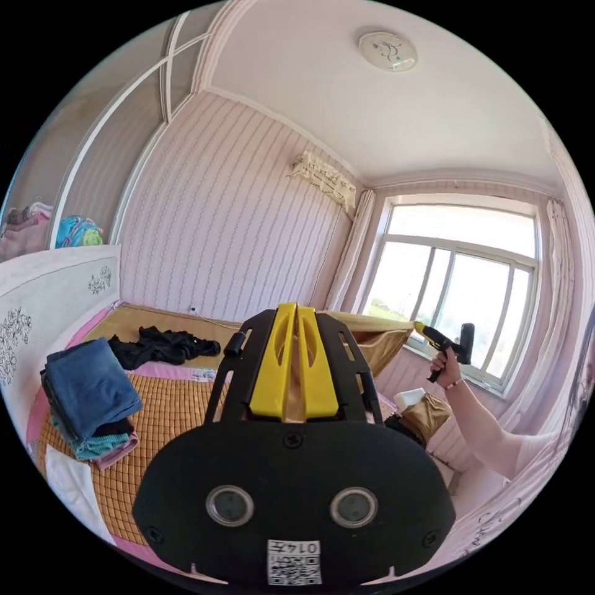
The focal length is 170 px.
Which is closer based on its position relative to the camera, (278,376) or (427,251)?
(278,376)

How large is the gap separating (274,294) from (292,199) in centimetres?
124.4

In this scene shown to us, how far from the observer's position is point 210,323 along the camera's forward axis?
5.643ft

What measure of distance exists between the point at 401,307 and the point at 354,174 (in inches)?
88.53

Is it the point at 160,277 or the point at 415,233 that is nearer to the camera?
the point at 160,277

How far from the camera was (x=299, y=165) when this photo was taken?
68.67 inches

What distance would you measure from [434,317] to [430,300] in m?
0.207

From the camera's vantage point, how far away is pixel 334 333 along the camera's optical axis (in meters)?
0.096

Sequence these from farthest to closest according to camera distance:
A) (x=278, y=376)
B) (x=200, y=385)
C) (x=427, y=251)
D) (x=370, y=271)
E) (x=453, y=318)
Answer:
(x=370, y=271) → (x=427, y=251) → (x=453, y=318) → (x=200, y=385) → (x=278, y=376)

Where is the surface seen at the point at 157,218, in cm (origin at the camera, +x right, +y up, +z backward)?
(-144.5, 85.9, -129.3)

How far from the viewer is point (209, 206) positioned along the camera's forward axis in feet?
5.053

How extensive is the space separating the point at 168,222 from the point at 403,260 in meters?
2.936

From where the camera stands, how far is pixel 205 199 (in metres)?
1.494

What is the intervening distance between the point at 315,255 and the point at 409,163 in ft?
6.556

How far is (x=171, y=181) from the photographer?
123.8 centimetres

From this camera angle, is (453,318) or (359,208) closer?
(453,318)

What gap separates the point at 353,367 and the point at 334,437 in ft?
0.120

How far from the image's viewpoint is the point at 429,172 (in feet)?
5.365

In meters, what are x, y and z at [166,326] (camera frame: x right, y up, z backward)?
(-1.191, -0.214, -1.291)

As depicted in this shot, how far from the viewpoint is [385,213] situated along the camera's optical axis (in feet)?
7.790

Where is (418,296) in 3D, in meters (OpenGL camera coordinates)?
(1.482, 0.080, -1.876)

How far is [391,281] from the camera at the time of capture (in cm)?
223.7

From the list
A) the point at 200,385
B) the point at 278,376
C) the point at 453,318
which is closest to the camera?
the point at 278,376
